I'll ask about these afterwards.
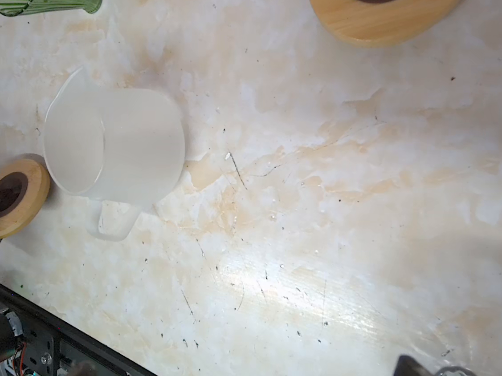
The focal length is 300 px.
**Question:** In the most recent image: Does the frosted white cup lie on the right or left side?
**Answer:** left

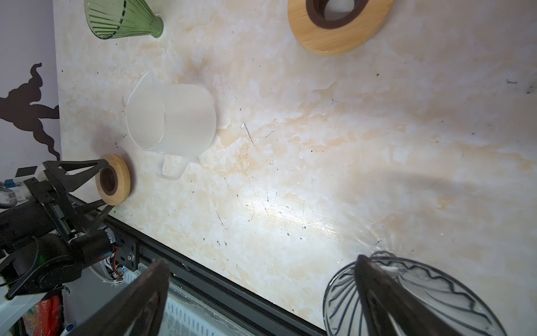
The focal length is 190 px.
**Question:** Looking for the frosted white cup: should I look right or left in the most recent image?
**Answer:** left

